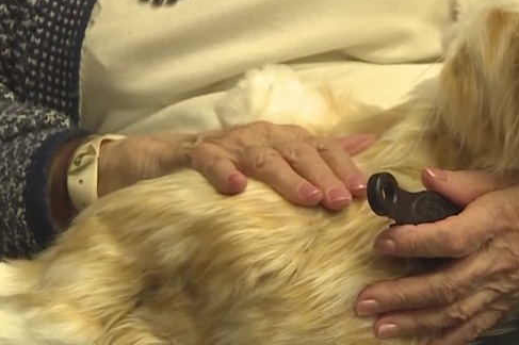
depth of the gold bracelet
I need it in centimeters.
102.6
Tell me how far into the scene the point at (19,267) sits, measured from the camera. I need it in centimeters.
93.8
distance the gold bracelet @ (86,171) and the point at (498,92)
I need it in centimeters.
30.7
Determine the distance from the point at (19,267) to the point at (292,26). I need it in centimeters.
26.8
How far off is the point at (115,20) from whoever took this picture, in centimeters?
108.1
The point at (498,92) is it farther from camera than the point at (292,26)? Return a boolean.
False
